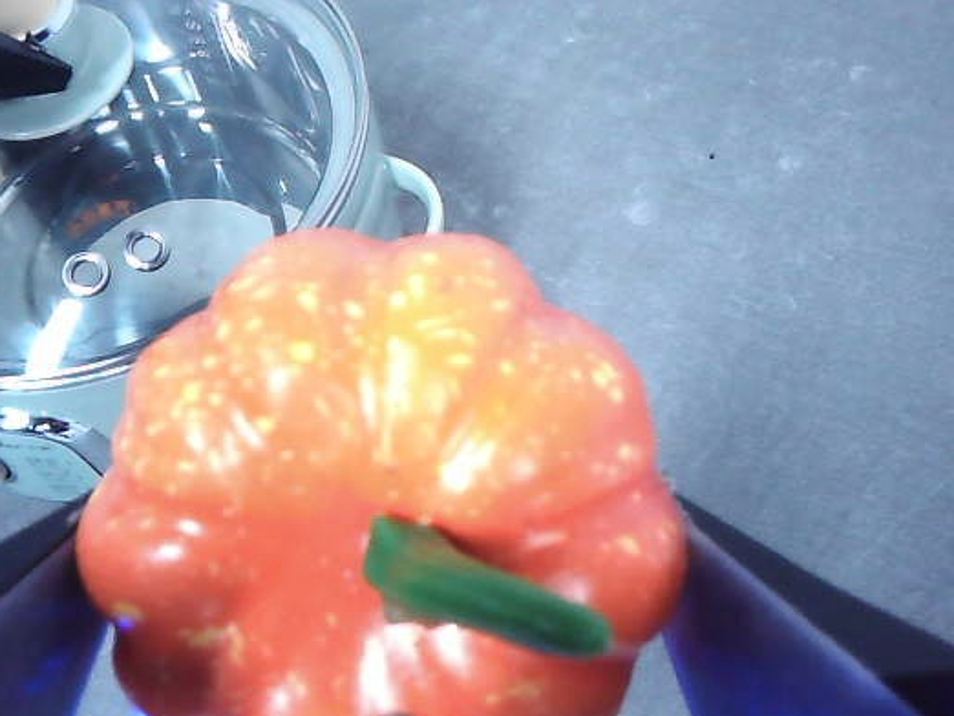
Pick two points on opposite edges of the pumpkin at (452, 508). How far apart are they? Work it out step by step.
Real size ~ 6.9 cm
Edges: (86, 508), (678, 508)
Size in the image = 678 - 86 = 592 px
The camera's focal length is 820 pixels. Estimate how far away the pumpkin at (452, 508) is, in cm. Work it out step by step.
Depth = focal length * real size / size in the image = 820 * 6.9 / 592 = 9.6 cm
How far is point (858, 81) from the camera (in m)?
0.48
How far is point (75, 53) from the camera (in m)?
0.30
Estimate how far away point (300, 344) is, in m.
0.09
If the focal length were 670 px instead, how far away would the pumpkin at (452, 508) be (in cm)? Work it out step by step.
Depth = focal length * real size / size in the image = 670 * 6.9 / 592 = 7.8 cm
